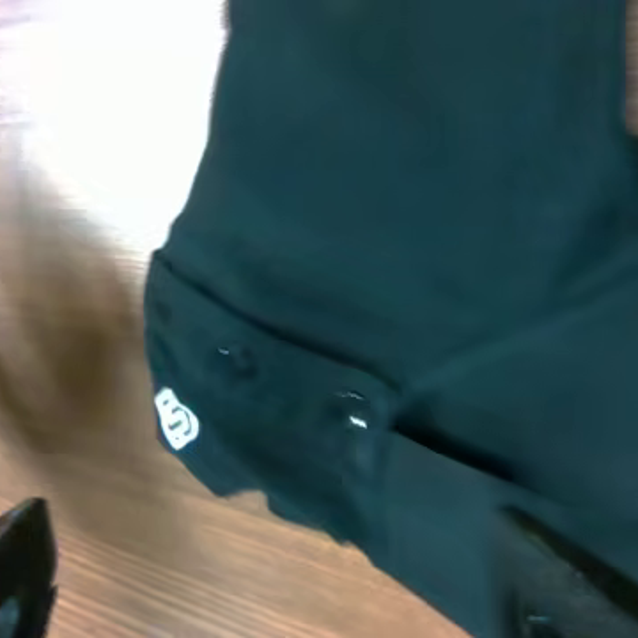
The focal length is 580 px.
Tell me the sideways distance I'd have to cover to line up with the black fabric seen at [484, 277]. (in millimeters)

66 millimeters right

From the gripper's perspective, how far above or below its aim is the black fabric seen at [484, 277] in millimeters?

5 millimeters up

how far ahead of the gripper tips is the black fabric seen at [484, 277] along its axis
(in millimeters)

roughly 105 millimeters

